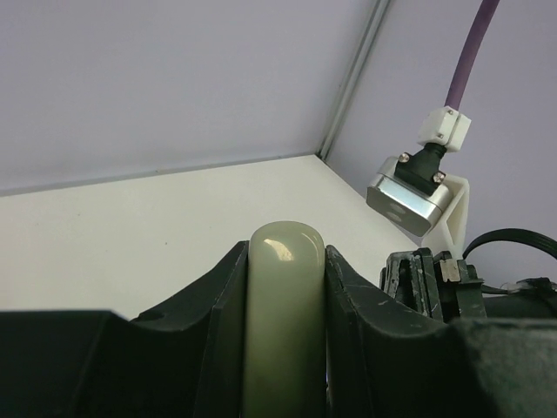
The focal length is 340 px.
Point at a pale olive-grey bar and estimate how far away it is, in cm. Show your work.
Location: (283, 323)
Endpoints: (245, 319), (323, 320)
Size in pixels = sqrt((323 - 245)**2 + (320 - 319)**2) = 78 px
True size ~ 2.6 cm
Depth = focal length * true size / size in pixels = 340 * 2.6 / 78 = 11.3 cm
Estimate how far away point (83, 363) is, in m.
0.03
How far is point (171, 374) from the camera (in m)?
0.06
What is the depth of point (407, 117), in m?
0.70
